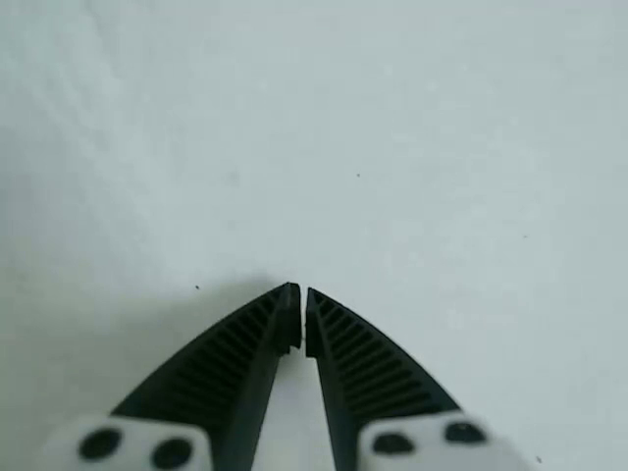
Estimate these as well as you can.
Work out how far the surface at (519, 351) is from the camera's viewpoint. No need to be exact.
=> 5 in
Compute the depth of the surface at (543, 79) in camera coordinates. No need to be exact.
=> 5 in
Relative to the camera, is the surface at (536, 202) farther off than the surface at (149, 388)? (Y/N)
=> Y
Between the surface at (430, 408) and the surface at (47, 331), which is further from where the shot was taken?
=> the surface at (47, 331)
